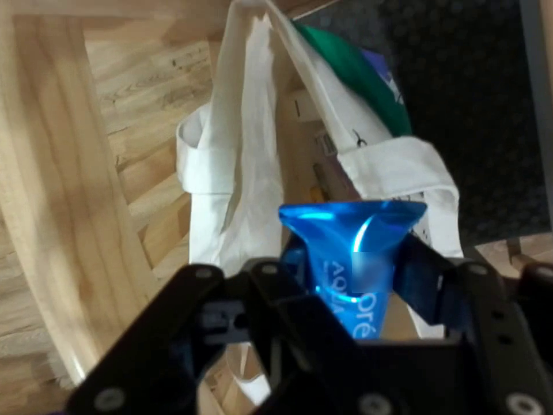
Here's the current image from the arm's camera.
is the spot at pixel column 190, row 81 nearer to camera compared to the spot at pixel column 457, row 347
No.
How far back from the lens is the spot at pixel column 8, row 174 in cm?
17.6
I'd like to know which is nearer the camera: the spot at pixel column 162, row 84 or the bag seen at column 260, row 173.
bag seen at column 260, row 173
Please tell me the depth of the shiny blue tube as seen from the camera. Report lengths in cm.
14.3
